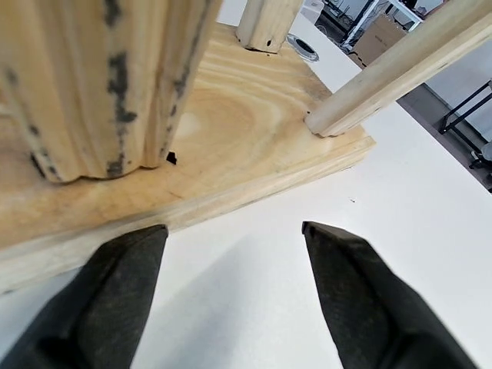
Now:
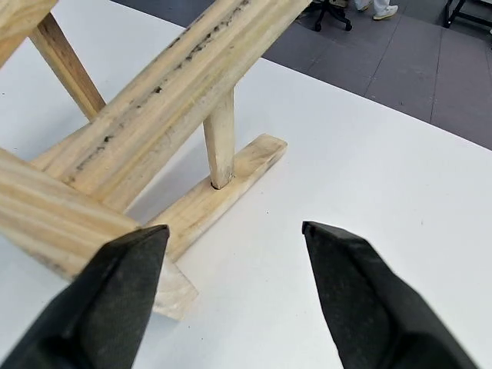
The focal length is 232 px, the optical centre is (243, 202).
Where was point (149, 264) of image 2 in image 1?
on the gripper
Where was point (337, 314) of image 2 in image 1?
on the gripper
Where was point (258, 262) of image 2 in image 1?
hidden
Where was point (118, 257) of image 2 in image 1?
on the gripper
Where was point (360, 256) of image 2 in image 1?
on the gripper
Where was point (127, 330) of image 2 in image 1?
on the gripper
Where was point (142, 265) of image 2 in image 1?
on the gripper
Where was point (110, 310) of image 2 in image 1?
on the gripper
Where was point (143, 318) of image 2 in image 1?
on the gripper
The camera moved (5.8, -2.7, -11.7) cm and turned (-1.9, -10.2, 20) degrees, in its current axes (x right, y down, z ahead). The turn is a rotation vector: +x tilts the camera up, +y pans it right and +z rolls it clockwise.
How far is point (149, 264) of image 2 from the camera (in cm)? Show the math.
In image 1: it moves with the camera, so can't triangulate
Depth by eye ≈ 8.3 cm
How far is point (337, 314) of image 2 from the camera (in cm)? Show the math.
In image 1: it moves with the camera, so can't triangulate
Depth by eye ≈ 7.5 cm
